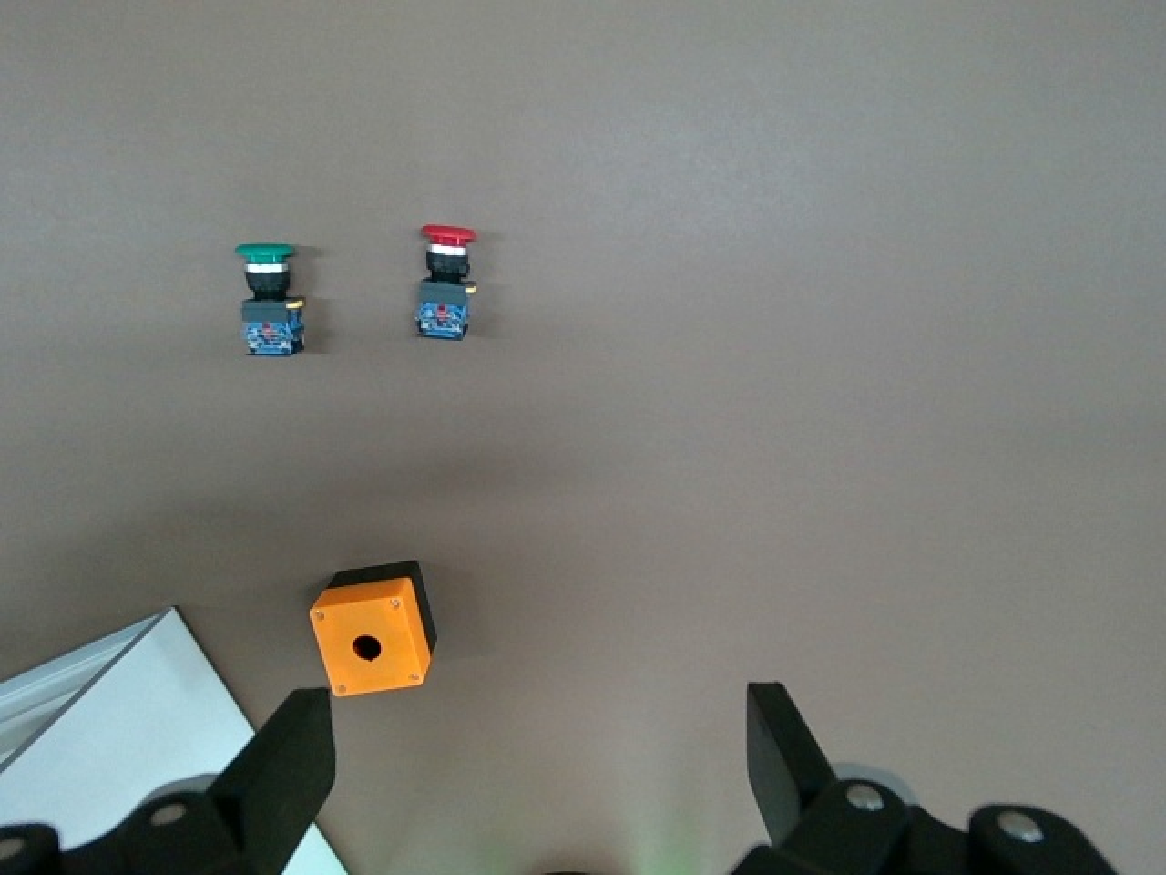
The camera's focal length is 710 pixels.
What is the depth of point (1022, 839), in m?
0.092
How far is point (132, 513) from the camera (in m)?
0.567
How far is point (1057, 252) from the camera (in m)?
0.527
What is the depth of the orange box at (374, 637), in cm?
55.9
